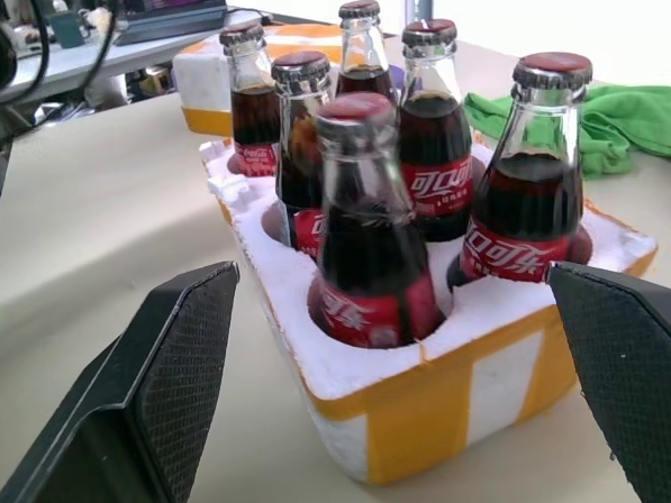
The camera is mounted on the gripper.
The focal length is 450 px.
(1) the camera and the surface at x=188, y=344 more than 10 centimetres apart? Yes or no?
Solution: No
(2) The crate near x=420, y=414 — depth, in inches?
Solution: 7.2 inches
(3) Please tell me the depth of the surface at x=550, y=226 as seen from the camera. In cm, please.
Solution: 18.7 centimetres
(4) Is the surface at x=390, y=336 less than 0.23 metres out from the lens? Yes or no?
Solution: Yes
